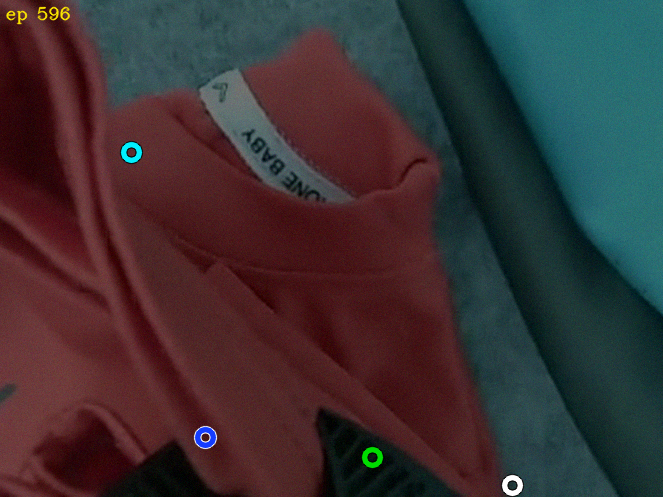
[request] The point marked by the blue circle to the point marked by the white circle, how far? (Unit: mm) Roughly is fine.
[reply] ~126 mm
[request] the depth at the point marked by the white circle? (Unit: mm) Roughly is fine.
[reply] ~206 mm
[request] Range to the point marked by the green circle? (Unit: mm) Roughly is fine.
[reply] ~112 mm
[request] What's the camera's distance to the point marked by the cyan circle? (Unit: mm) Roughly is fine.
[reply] ~177 mm
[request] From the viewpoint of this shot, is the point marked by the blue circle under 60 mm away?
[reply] no
